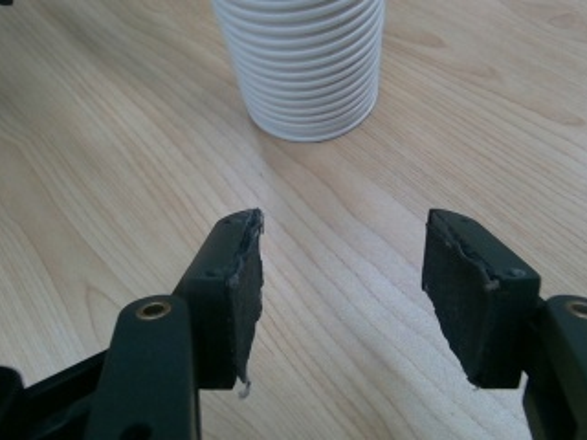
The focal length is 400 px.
| distance the point at x=125, y=224 to the point at x=448, y=164 (cm) | 15.8 |
| distance the point at x=307, y=351 to the point at x=347, y=66 (cm) | 11.8 |
| distance the point at x=397, y=21 to the point at x=387, y=156 (cm) | 9.9 |
| distance from camera to the point at x=347, y=66 (cm) | 16.6 |
| far object the point at x=512, y=362 vs the point at x=307, y=351 | point at x=307, y=351 |
| viewer distance to the point at x=125, y=224 (cm) | 19.6 |
